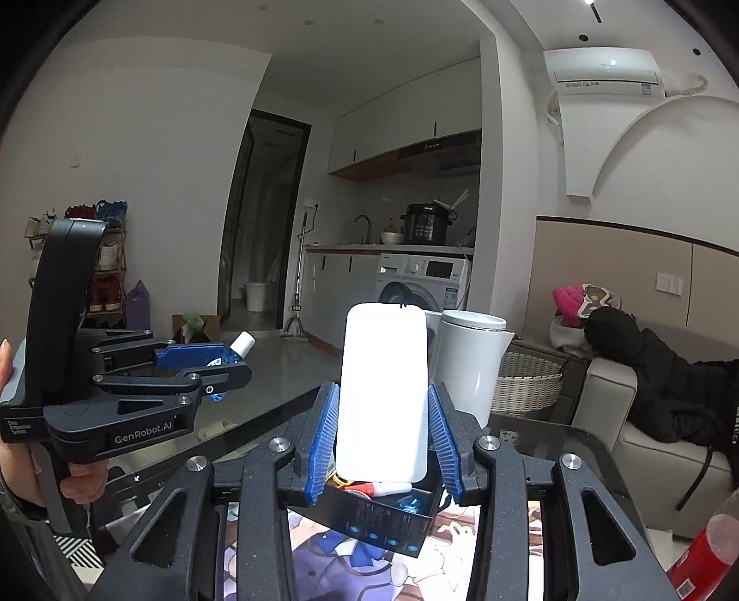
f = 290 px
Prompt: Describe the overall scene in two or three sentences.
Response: A wide-angle view shows a small apartment with a kitchenette, a washing machine under the counter, and a pale sofa to the right with dark clothing on it. In the foreground, black gripper jaws with blue pads hold a white rounded slab above a table. A hand on the left holds another gripper gripping a small blue bottle with a white cap.

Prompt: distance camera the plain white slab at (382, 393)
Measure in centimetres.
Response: 12.1 cm

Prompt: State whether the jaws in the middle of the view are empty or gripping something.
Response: They are gripping a white rounded slab.

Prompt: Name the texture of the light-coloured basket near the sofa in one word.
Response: Woven

